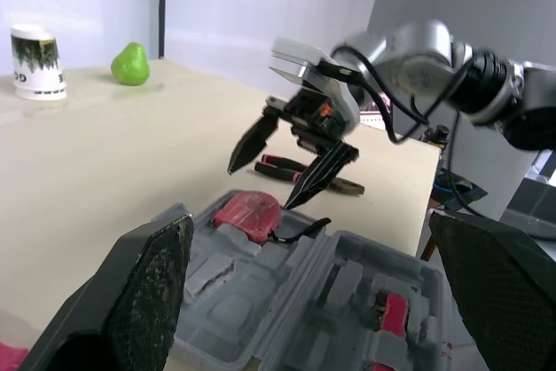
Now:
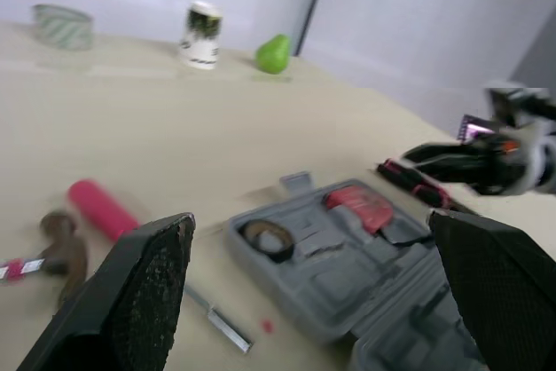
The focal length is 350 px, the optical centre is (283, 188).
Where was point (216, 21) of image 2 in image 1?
[49, 45]
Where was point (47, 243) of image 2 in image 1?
out of view
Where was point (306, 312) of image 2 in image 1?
[206, 355]
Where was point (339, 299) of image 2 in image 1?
[239, 324]
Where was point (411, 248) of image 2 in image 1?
[298, 242]
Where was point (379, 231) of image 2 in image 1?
[269, 233]
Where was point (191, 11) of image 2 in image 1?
[16, 38]
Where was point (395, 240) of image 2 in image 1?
[284, 237]
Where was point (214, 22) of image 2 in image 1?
[46, 47]
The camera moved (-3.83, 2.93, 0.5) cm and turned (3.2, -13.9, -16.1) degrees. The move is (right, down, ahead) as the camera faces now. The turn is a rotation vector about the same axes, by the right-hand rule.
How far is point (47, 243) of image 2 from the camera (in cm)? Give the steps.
In image 1: out of view, so can't triangulate
Depth ≈ 20.7 cm
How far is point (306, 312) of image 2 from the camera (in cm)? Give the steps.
In image 1: (206, 355)
Lens distortion: small
With the camera's turn undone = (206, 355) rotated by (-3.2, 13.9, 16.1) degrees = (245, 356)
Parallax in x = 245 − 306 = -61 px
Pixels from centre = 245 − 283 = -38 px
Depth = (focal length × move right − pixels from centre × move ahead) / parallax = (350 × (-3.83) − (-38) × 0.5) / (-61) = (-1340.5 − (-19)) / (-61) = -1321.5 / (-61) = 21.7 cm
